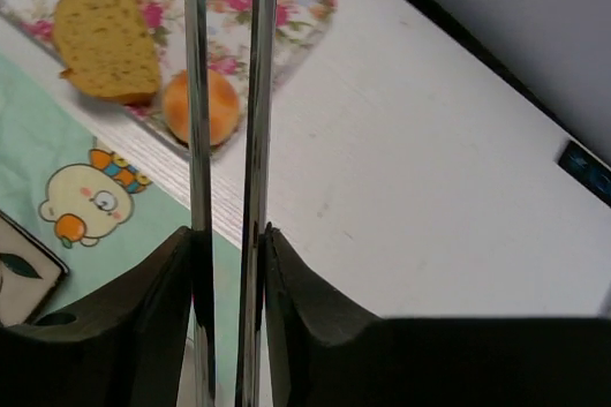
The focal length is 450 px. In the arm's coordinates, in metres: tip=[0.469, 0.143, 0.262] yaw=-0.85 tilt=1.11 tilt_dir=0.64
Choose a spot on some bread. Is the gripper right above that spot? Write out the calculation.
Bread: at (105, 46)
Where the gripper would land: (197, 265)
Offset right in the picture ~ -0.082 m
Offset up in the picture ~ 0.175 m
Picture right, in the arm's axes = (cos(yaw), sin(yaw)) = (cos(-0.85), sin(-0.85)) = (0.660, -0.751)
Picture up, in the arm's axes = (-sin(yaw), cos(yaw)) = (0.751, 0.660)
Move = offset right * picture right + offset up * picture up = -0.082 * (0.660, -0.751) + 0.175 * (0.751, 0.660) = (0.077, 0.177) m
New position = tip + move = (0.469, 0.143) + (0.077, 0.177) = (0.546, 0.320) m
Length of the move = sqrt(0.077**2 + 0.177**2) = 0.193 m
Lined up (within 0.02 m)? 0.193 >= 0.02, so no
